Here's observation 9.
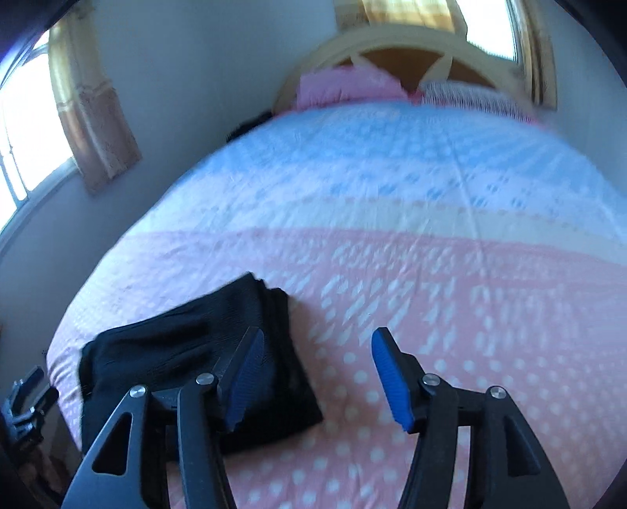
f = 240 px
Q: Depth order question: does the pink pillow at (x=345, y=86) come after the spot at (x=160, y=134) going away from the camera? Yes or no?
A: No.
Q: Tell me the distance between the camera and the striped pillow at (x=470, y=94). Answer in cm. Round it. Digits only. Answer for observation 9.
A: 83
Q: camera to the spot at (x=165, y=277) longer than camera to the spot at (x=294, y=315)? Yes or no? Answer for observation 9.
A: Yes.
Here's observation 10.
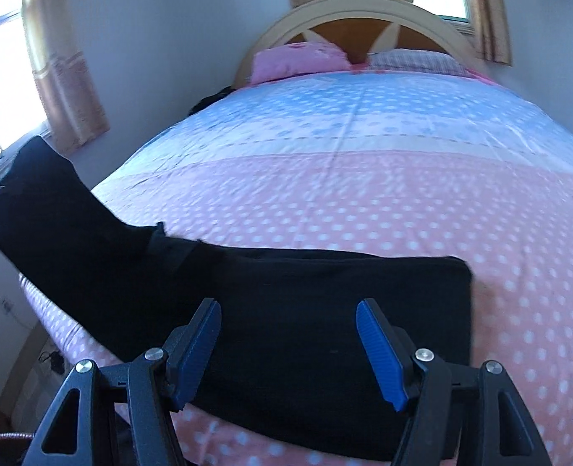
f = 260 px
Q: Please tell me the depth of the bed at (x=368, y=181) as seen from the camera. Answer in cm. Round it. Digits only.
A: 32
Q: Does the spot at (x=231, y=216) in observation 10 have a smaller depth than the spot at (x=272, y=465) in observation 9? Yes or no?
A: No.
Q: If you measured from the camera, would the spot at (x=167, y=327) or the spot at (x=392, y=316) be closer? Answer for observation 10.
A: spot at (x=392, y=316)
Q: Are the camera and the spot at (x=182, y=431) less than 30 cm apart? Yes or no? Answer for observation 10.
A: Yes.
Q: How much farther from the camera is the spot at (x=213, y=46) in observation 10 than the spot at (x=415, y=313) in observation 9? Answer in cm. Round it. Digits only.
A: 144
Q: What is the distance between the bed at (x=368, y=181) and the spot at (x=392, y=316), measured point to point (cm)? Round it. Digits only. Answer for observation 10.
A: 21
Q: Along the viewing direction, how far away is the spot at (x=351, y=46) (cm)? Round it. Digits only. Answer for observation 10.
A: 136
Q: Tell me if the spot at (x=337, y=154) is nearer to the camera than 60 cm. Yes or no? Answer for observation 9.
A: Yes.
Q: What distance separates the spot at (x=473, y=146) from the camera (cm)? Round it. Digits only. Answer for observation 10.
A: 35
